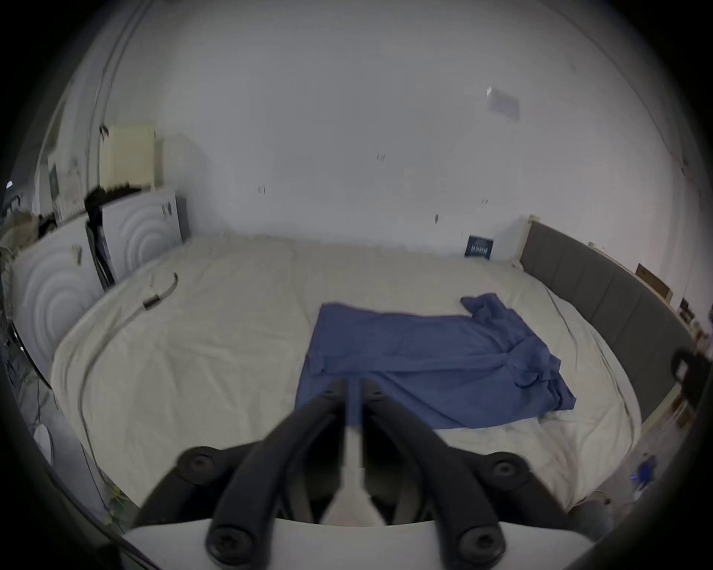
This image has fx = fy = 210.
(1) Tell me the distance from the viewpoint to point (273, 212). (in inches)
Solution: Maybe 43.0 in.
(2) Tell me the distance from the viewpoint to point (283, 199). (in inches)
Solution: Maybe 41.6 in.
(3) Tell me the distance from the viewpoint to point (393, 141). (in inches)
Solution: Maybe 34.8 in.
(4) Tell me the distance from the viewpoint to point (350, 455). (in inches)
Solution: Maybe 9.4 in.
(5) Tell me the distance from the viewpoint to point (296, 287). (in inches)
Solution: Maybe 24.4 in.
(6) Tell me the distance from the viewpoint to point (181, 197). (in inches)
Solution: Maybe 40.9 in.
